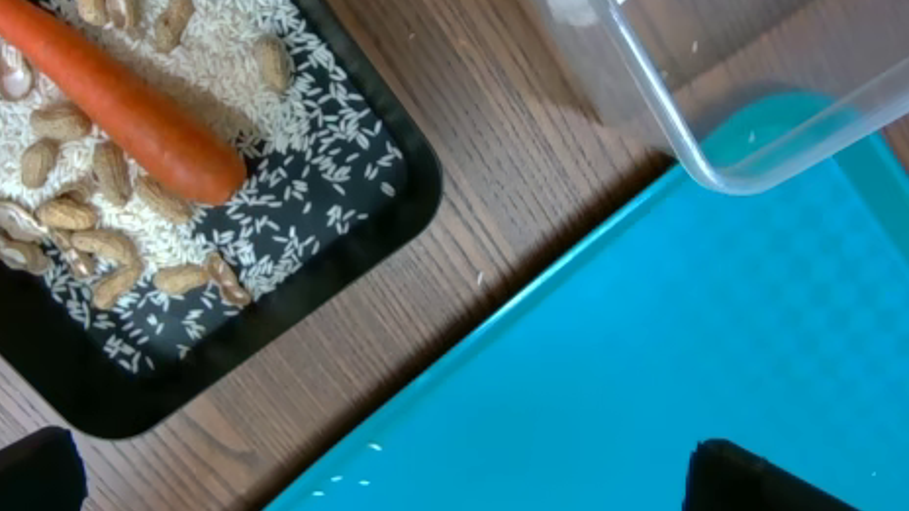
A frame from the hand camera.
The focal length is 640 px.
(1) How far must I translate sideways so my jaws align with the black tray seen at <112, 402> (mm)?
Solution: 122 mm to the left.
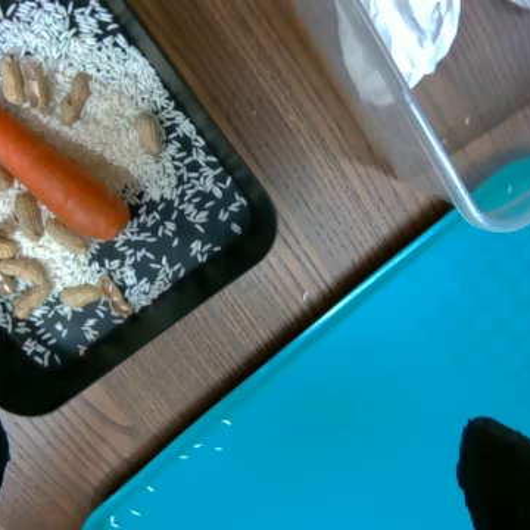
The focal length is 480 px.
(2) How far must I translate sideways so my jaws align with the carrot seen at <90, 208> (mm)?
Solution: 74 mm to the left.
